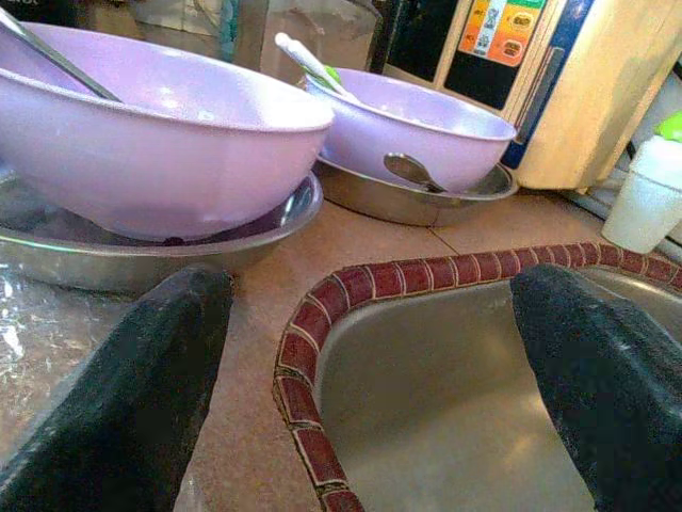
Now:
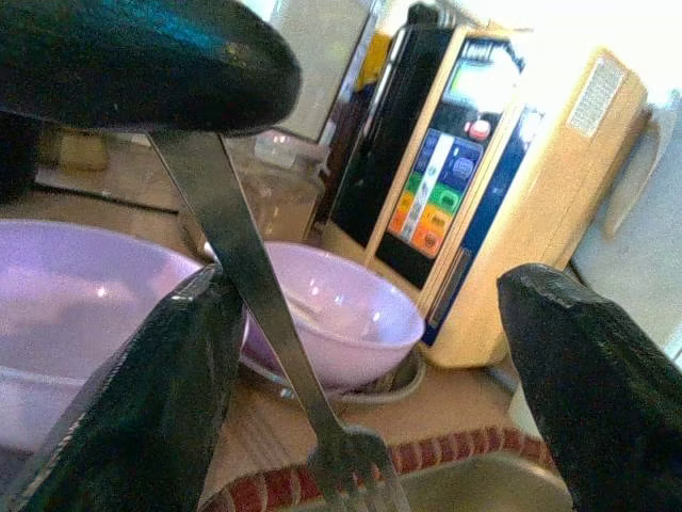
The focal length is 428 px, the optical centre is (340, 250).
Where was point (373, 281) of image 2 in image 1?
[449, 101]
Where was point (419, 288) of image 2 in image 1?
[499, 108]
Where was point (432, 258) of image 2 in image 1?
[515, 67]
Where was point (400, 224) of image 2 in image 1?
[472, 40]
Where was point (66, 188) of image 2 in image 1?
hidden
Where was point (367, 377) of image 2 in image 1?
[461, 178]
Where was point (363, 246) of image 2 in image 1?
[430, 79]
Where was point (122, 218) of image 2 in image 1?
hidden
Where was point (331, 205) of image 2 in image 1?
[388, 44]
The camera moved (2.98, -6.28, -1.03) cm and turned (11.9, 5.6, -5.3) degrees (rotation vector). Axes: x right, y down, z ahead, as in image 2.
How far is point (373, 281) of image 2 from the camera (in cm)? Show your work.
In image 1: (449, 101)
Lens distortion: small
Corrected for the turn = (449, 101) rotated by (-11.9, -5.6, 5.3) degrees = (410, 205)
Shift in y = 205 - 281 = -76 px
Pixels from centre = 205 - 250 = -45 px
Depth = (focal length * move down - pixels from centre * move ahead) / shift = (428 * (-6.28) - (-45) * (-1.03)) / (-76) = (-2687.84 - 46.35) / (-76) = -2734.19 / (-76) = 36.0 cm
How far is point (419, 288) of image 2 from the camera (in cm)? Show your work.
In image 1: (499, 108)
Lens distortion: small
Corrected for the turn = (499, 108) rotated by (-11.9, -5.6, 5.3) degrees = (455, 216)
Shift in y = 216 - 288 = -72 px
Pixels from centre = 216 - 250 = -34 px
Depth = (focal length * move down - pixels from centre * move ahead) / shift = (428 * (-6.28) - (-34) * (-1.03)) / (-72) = (-2687.84 - 35.02) / (-72) = -2722.86 / (-72) = 37.8 cm
